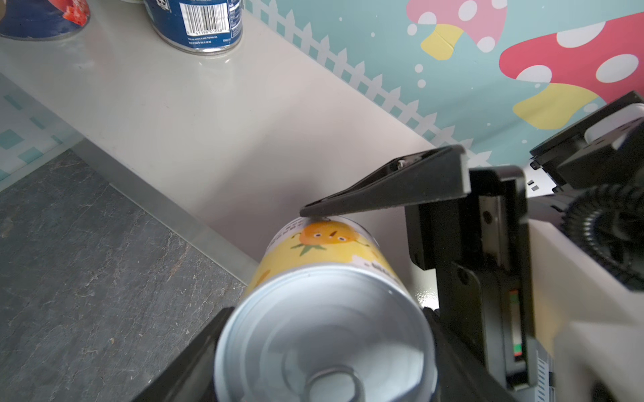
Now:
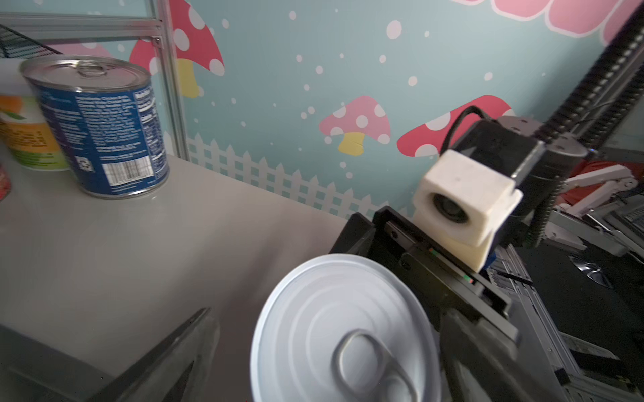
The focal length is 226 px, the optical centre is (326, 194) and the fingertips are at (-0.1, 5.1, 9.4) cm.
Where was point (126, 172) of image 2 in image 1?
[203, 20]
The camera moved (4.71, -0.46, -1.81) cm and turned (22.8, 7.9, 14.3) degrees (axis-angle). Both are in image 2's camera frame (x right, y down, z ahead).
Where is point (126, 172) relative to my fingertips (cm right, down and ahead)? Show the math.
Match in image 1: (203, 20)
Lens distortion: small
Without the rotation = (203, 20) rotated by (-22.8, -7.9, -14.3) degrees = (159, 159)
Shift in x = 159 - 126 = 33 px
Pixels from centre = 159 - 326 = -167 px
Depth = (focal length * move right - pixels from centre * move ahead) / shift = (226 * 4.71 - (-167) * (-1.81)) / 33 = (1064.46 - 302.27) / 33 = 762.19 / 33 = 23.1 cm
Right of the camera ≈ -20.6 cm
Down from the camera ≈ -2.1 cm
From the fingertips = (right, down, depth) - fingertips = (-20.6, -2.1, 23.1) - (-0.1, 5.1, 9.4) = (-20.5, -7.2, 13.7) cm
Between the fingers? no
